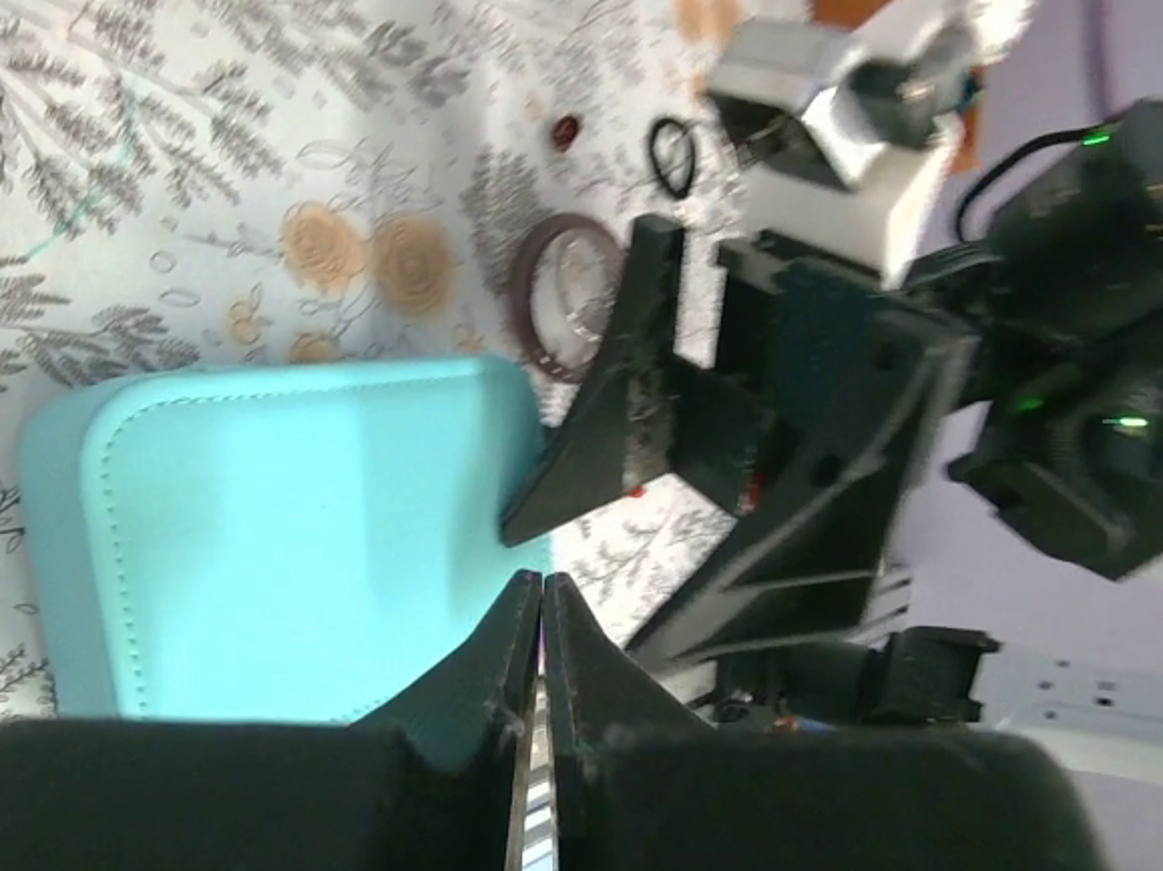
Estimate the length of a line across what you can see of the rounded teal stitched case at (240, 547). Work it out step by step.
True span ≈ 13.6 cm
Opposite edges: (30, 559), (498, 534)
Span in the image = √((498 − 30)² + (559 − 534)²) = 469 px
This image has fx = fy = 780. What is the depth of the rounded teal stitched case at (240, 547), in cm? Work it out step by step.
Depth = focal length × true span ÷ span in the image = 780 × 13.6 ÷ 469 = 22.6 cm
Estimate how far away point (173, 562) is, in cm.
19.1
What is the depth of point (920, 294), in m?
0.254
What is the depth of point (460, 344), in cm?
32.6
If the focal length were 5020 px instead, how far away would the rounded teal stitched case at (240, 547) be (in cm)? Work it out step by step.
Depth = focal length × true span ÷ span in the image = 5020 × 13.6 ÷ 469 = 145.6 cm
